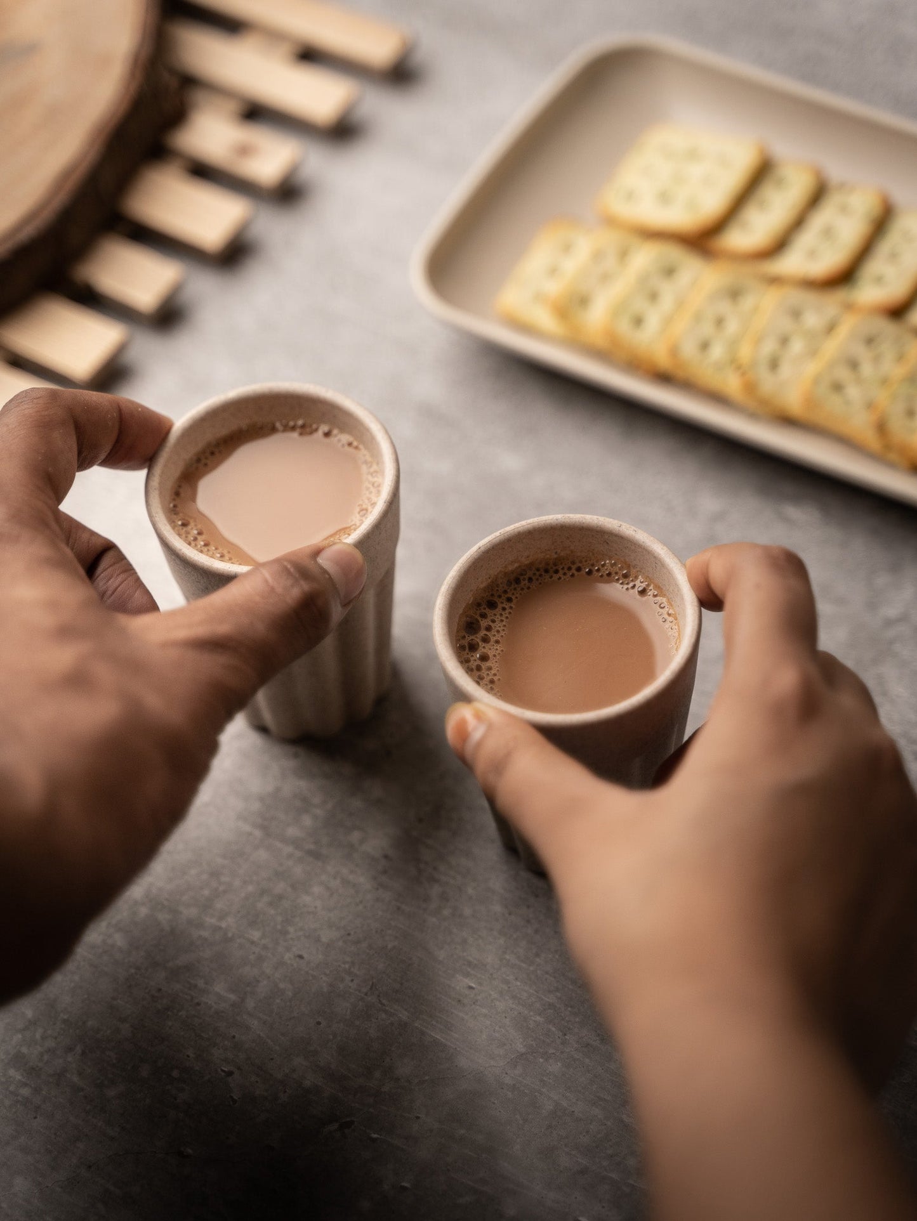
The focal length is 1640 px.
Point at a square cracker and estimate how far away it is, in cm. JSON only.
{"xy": [680, 181], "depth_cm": 60.3}
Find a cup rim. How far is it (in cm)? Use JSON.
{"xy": [593, 713], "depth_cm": 38.8}
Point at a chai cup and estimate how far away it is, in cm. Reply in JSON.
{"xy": [600, 729], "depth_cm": 38.8}
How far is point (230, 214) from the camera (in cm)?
62.0
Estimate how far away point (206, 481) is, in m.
0.459
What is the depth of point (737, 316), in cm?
56.4
